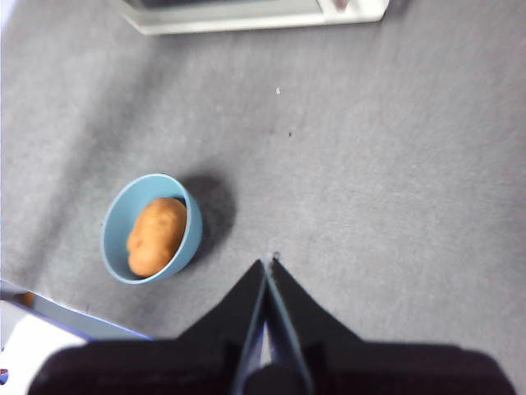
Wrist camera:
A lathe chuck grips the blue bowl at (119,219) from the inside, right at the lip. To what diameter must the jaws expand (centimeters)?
around 11.4 cm
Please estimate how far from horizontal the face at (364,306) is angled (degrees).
around 0°
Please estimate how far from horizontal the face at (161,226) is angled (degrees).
around 33°
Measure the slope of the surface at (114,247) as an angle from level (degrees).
around 74°
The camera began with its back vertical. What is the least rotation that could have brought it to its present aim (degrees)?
around 58°
